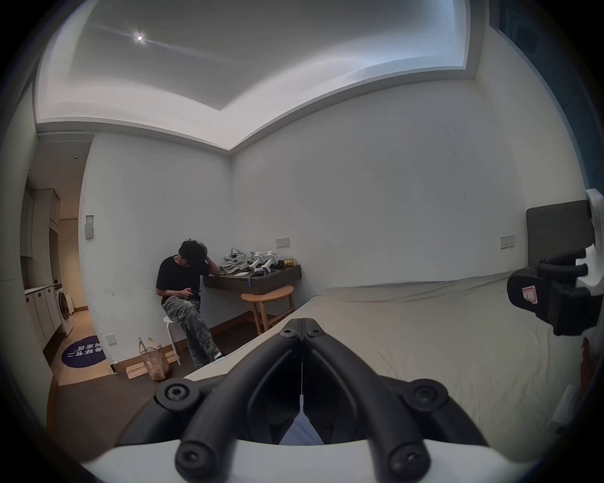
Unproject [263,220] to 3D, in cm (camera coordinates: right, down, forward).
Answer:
(-46.0, -25.7, 207.6)

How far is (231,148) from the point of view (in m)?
2.131

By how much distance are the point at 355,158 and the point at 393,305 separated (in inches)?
50.05

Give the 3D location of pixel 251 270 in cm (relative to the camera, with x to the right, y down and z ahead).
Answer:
(-51.1, 28.4, 175.2)

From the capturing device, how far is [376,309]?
102.5 centimetres

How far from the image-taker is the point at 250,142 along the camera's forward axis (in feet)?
6.806

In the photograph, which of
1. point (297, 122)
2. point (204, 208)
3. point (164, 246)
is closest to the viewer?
point (164, 246)

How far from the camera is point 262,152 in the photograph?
2.026m

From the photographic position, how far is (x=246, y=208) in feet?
7.262

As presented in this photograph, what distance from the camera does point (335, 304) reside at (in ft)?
4.050

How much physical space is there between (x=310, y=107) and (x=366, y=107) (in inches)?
22.82

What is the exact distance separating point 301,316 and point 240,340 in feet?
3.489

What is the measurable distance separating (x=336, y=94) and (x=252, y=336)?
2703mm

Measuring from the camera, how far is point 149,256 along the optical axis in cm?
133.1

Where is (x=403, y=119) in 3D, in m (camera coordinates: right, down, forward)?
(0.913, -1.112, 1.200)

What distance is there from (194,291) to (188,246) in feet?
1.462

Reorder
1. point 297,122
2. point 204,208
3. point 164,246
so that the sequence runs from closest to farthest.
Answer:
1. point 164,246
2. point 297,122
3. point 204,208

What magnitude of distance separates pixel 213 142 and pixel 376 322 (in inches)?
100.78

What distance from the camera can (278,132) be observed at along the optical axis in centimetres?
189.2

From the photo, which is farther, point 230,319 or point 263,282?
point 230,319

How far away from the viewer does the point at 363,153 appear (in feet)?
4.705

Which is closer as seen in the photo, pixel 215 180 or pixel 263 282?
pixel 263 282

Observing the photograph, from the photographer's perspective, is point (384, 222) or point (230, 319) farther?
point (230, 319)
